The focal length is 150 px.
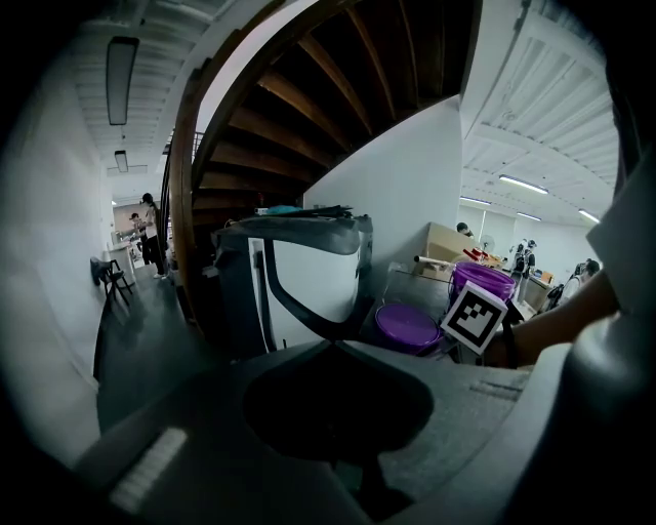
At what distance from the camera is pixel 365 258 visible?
1.284m

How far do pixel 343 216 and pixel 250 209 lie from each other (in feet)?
4.531

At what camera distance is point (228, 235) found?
55.5 centimetres

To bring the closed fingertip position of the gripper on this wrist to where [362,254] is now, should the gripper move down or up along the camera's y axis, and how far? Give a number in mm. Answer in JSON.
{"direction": "up", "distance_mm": 127}

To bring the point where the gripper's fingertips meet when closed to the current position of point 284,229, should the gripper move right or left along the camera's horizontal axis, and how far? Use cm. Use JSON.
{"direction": "left", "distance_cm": 16.1}

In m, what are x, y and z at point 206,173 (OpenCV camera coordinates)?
(-0.912, -0.673, 0.879)

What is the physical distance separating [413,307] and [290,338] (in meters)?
0.483

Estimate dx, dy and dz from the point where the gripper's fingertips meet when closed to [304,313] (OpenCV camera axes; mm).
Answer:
(-97, 130, 447)

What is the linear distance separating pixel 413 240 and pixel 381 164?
831 millimetres

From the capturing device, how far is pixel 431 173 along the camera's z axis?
1.194 m

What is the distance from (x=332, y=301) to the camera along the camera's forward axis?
56.8 cm

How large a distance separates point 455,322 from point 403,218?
1387 millimetres

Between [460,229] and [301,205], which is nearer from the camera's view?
[301,205]

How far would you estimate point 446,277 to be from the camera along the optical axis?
777 millimetres

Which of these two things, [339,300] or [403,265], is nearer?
[339,300]

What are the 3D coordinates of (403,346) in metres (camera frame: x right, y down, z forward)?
(0.159, 0.176, 0.291)

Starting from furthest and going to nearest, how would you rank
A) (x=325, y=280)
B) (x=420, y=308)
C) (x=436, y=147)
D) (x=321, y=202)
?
(x=321, y=202)
(x=436, y=147)
(x=325, y=280)
(x=420, y=308)

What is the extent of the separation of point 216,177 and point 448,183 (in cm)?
202.0

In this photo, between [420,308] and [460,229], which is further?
[460,229]

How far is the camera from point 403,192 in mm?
1355

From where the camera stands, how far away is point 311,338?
1.893 ft

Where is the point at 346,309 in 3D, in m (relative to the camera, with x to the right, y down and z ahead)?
(0.075, 0.188, 0.627)

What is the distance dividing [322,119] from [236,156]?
676 millimetres

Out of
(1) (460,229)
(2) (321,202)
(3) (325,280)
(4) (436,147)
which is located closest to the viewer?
(3) (325,280)

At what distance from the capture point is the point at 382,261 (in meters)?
1.652

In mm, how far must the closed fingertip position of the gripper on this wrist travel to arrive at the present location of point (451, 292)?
393

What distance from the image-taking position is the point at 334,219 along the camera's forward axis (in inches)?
24.51
